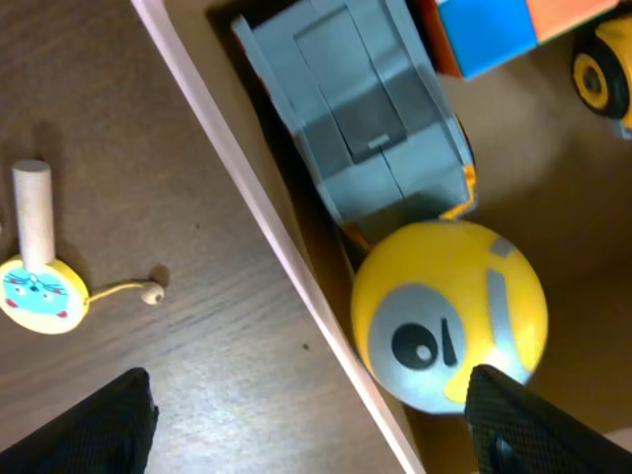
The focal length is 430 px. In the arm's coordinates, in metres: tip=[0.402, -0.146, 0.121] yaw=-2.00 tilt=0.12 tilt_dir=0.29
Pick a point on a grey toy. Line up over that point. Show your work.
Grey toy: pixel (352, 107)
Going straight down, the gripper lands at: (318, 313)
Gap right in the picture: about 0.007 m
Gap up in the picture: about 0.056 m
Picture right, in the arm's axes = (cos(yaw), sin(yaw)) = (cos(-2.00), sin(-2.00)) = (-0.416, -0.909)
Picture up, in the arm's axes = (-sin(yaw), cos(yaw)) = (0.909, -0.416)
Move = gap right * picture right + gap up * picture up = 0.007 * (-0.416, -0.909) + 0.056 * (0.909, -0.416) = (0.048, -0.030) m
Target = tip + move = (0.402, -0.146) + (0.048, -0.030) = (0.450, -0.176) m
Distance to move = sqrt(0.048^2 + (-0.030)^2) = 0.057 m
Lined up before moving (within 0.02 m)? 0.057 >= 0.02, so no
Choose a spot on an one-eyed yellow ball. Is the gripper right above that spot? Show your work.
One-eyed yellow ball: pixel (449, 316)
Going straight down, the gripper lands at: (318, 313)
Gap right in the picture: about 0.035 m
Gap up in the picture: about 0.005 m
Picture right, in the arm's axes = (cos(yaw), sin(yaw)) = (cos(-2.00), sin(-2.00)) = (-0.416, -0.909)
Picture up, in the arm's axes = (-sin(yaw), cos(yaw)) = (0.909, -0.416)
Move = gap right * picture right + gap up * picture up = 0.035 * (-0.416, -0.909) + 0.005 * (0.909, -0.416) = (-0.010, -0.034) m
Target = tip + move = (0.402, -0.146) + (-0.010, -0.034) = (0.392, -0.180) m
Distance to move = sqrt((-0.010)^2 + (-0.034)^2) = 0.035 m
Lined up (within 0.02 m)? 0.035 >= 0.02, so no
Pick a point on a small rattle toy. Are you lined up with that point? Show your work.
Small rattle toy: pixel (34, 285)
Going straight down, the gripper lands at: (318, 313)
Gap right in the picture: about -0.160 m
Gap up in the picture: about -0.044 m, ignoring height (the point only appears above the landing spot because of the viewpoint)
Picture right, in the arm's axes = (cos(yaw), sin(yaw)) = (cos(-2.00), sin(-2.00)) = (-0.416, -0.909)
Picture up, in the arm's axes = (-sin(yaw), cos(yaw)) = (0.909, -0.416)
Move = gap right * picture right + gap up * picture up = -0.160 * (-0.416, -0.909) + (-0.044) * (0.909, -0.416) = (0.027, 0.164) m
Target = tip + move = (0.402, -0.146) + (0.027, 0.164) = (0.429, 0.018) m
Distance to move = sqrt(0.027^2 + 0.164^2) = 0.166 m
Lined up (within 0.02 m)? 0.166 >= 0.02, so no
